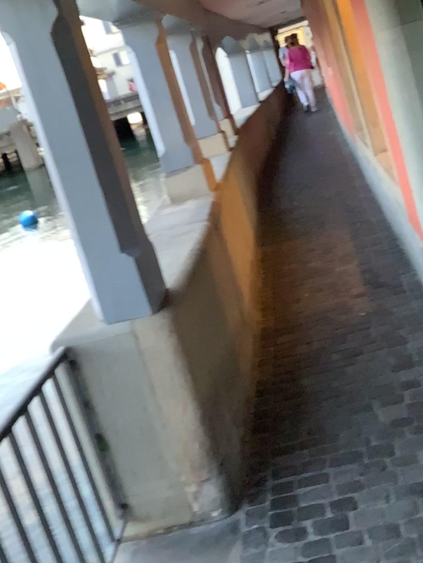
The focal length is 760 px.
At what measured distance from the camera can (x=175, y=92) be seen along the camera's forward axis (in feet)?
14.7

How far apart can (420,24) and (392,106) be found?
477mm

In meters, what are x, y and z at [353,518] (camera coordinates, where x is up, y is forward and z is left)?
(-0.72, 2.43, -0.43)

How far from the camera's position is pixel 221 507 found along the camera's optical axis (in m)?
2.71

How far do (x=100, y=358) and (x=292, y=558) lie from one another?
2.81 feet

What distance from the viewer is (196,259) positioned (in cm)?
322

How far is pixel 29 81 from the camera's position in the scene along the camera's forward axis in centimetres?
235

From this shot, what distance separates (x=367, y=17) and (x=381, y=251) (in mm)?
1874

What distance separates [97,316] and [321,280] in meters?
2.32

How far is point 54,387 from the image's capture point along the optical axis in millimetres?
2370

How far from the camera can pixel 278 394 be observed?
11.1 feet

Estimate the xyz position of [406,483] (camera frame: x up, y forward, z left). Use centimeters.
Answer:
(-64, 251, -62)

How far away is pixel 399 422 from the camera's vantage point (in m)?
2.87

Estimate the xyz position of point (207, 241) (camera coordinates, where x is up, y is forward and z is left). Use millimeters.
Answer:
(187, 3533, 19)

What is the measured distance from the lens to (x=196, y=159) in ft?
14.9

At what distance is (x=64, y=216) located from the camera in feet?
8.17

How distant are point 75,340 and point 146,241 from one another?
413 millimetres

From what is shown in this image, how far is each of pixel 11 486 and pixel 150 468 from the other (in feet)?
2.54
